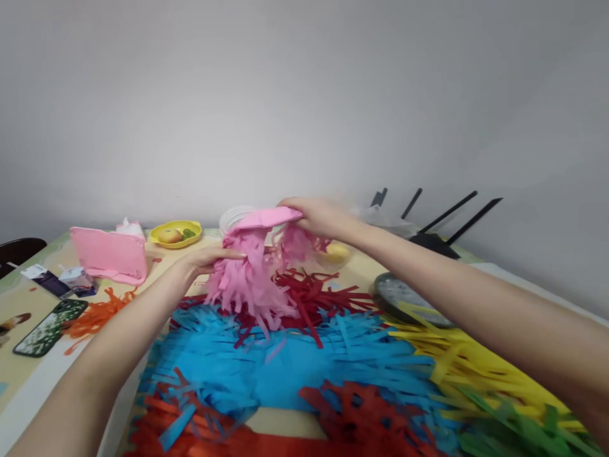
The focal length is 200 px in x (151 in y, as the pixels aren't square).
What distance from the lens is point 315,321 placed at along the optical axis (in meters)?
0.464

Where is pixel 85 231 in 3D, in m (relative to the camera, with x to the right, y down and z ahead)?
(-0.568, 0.010, 0.369)

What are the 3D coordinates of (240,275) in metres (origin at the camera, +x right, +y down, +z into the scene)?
(-0.090, 0.095, 0.295)

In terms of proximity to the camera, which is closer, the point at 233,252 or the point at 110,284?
the point at 233,252

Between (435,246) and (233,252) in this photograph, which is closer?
(233,252)

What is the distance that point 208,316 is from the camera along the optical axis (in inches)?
15.23

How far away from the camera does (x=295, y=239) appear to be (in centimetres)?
39.0

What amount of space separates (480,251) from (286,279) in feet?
2.211

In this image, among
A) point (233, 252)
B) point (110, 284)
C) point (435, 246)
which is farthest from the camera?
point (435, 246)

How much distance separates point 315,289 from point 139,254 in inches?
17.81

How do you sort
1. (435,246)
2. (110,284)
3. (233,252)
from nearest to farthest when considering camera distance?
(233,252) < (110,284) < (435,246)

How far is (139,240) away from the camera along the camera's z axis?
1.326 ft

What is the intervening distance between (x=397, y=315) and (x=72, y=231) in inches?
33.33

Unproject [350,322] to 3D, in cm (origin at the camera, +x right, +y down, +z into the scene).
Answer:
(8.1, 24.5, 46.7)

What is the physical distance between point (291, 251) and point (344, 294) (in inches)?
10.17

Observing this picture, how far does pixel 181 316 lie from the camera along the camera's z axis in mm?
382

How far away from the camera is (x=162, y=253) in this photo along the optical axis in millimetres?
556

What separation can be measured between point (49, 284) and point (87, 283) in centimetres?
8.0

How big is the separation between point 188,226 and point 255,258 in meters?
0.537

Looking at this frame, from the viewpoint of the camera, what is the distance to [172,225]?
67.2cm

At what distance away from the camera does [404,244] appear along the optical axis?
0.306 meters

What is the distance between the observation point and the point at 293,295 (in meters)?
0.507
